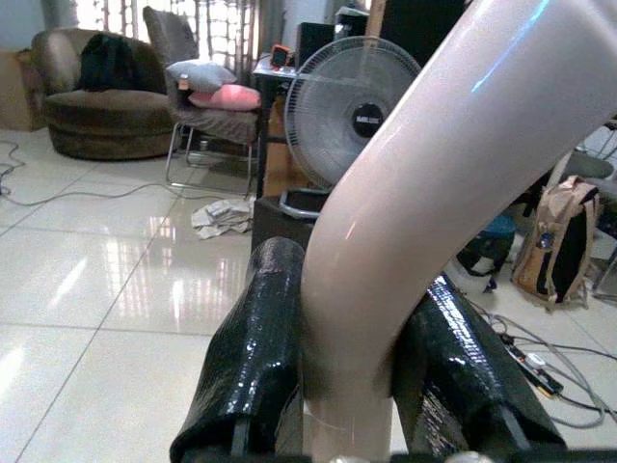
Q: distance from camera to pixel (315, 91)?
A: Estimated at 1001mm.
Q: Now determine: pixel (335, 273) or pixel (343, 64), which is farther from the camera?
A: My answer is pixel (343, 64).
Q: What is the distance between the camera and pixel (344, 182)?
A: Somewhere near 72mm.
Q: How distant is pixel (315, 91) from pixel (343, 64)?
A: The distance is about 97mm.
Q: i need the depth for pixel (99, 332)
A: I'd say 1007mm.
